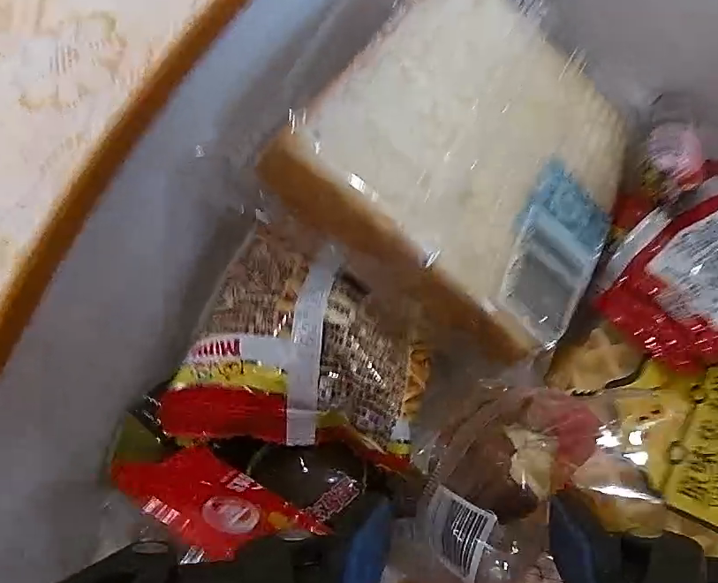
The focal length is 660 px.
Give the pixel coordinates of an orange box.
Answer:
(50, 253)

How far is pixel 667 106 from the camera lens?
0.867 ft

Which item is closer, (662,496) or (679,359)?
(662,496)

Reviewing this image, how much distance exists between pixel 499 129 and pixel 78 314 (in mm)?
133

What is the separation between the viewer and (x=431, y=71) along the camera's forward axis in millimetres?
190

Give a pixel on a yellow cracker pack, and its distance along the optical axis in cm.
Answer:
(713,450), 16.8 cm

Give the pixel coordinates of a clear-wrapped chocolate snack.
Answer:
(490, 466)

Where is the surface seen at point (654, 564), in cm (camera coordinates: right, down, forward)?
(4.1, 3.9, 8.1)

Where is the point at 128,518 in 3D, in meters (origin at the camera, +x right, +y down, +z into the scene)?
(-0.081, 0.074, 0.206)

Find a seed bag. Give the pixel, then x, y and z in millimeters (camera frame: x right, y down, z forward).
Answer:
(323, 325), at (-10, 9, 183)

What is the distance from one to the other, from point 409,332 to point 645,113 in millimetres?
159

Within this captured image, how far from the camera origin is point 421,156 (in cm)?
18.2

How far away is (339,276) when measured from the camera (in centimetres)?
18.7

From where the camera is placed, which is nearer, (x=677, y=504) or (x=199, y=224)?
(x=677, y=504)

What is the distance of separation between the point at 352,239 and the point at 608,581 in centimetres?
11.5

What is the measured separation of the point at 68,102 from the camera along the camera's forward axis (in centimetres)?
27.3

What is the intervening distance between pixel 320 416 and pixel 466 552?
60mm

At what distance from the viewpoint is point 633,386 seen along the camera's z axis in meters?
0.182

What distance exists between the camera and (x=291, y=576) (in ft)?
0.284

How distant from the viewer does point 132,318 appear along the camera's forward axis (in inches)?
6.96

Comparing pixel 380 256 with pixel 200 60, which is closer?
pixel 200 60
